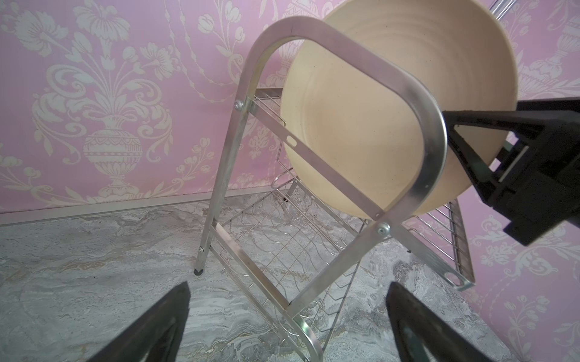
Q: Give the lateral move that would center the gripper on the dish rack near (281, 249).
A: Left 1.2 centimeters.
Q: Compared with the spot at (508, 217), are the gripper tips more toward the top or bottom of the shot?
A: Bottom.
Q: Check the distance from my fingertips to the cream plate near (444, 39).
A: Around 23.1 centimeters.
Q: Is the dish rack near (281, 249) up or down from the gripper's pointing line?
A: Down.
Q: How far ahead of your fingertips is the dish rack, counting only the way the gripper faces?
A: Around 30.7 centimeters.
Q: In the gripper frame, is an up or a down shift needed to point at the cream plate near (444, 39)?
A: Up.
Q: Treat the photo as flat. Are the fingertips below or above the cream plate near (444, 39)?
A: Below.
